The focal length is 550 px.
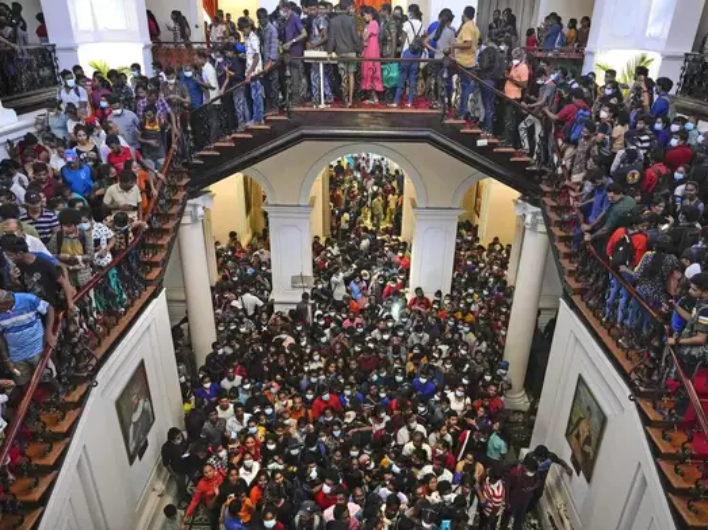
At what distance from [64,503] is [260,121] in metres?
6.36

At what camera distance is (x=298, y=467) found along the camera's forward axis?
22.7 feet

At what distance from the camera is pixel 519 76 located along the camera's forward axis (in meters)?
8.91

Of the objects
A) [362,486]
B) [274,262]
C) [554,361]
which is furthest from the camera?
[274,262]

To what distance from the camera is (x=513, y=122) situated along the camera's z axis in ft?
29.4

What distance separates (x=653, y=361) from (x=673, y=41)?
682 centimetres

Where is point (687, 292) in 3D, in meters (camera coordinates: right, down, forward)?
(3.01, 0.25, 4.98)

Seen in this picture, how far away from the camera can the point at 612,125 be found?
7542 mm

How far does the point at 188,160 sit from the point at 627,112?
21.5ft

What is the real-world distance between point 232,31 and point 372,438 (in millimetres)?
9156

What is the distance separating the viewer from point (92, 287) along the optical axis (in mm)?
5640

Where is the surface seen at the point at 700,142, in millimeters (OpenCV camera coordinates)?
(4487, -1586, 7141)

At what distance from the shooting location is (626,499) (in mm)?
5607

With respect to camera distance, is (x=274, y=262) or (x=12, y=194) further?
(x=274, y=262)

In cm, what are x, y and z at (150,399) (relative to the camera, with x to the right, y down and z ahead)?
(-278, 185, 751)

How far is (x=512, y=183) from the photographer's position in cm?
911

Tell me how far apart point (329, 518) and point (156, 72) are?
809cm

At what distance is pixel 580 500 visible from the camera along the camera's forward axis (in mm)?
6991

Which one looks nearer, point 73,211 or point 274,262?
point 73,211

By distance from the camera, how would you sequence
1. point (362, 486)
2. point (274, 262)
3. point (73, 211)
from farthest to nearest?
point (274, 262), point (362, 486), point (73, 211)

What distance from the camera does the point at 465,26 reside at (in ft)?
29.3

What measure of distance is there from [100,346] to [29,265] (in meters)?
1.36

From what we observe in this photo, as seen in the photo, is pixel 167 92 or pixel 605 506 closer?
pixel 605 506
